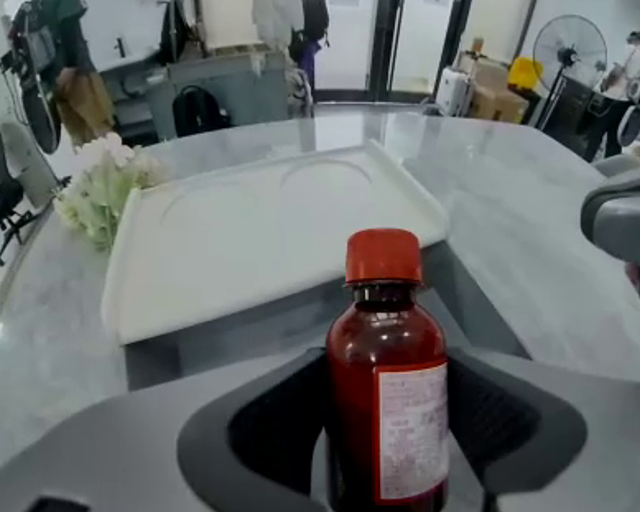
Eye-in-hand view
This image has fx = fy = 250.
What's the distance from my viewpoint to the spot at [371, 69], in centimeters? 216.7 cm.
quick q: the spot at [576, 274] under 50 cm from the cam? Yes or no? Yes.
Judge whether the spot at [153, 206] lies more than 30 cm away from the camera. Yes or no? No.
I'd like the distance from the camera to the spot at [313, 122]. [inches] 18.5 in.
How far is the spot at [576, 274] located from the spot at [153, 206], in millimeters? 479 mm.
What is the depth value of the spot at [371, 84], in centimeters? 230.5 cm.
